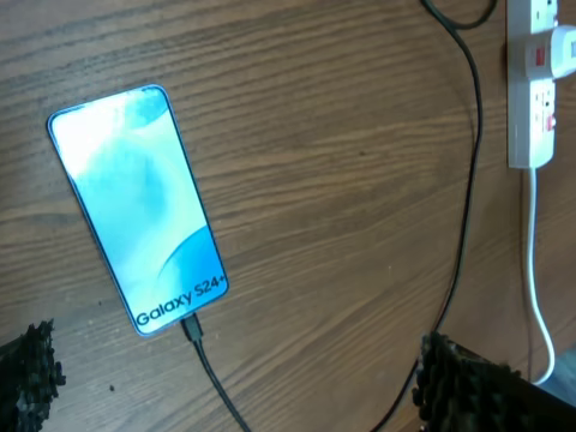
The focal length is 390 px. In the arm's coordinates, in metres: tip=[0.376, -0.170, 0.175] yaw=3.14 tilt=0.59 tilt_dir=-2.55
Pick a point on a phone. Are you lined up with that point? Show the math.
Phone: pixel (115, 137)
Going straight down, the gripper lands at: (104, 234)
Offset right in the image ≈ 0.009 m
Offset up in the image ≈ 0.061 m
Image right, in the arm's axes = (cos(yaw), sin(yaw)) = (cos(3.14), sin(3.14)) = (-1.000, 0.002)
Image up, in the arm's axes = (-sin(yaw), cos(yaw)) = (-0.002, -1.000)
Move = offset right × image right + offset up × image up = 0.009 × (-1.000, 0.002) + 0.061 × (-0.002, -1.000) = (-0.009, -0.061) m
Target = tip + move = (0.376, -0.170) + (-0.009, -0.061) = (0.367, -0.231) m
Distance to move = √((-0.009)² + (-0.061)²) = 0.062 m
Lined up (within 0.02 m)? 0.062 ≥ 0.02, so no
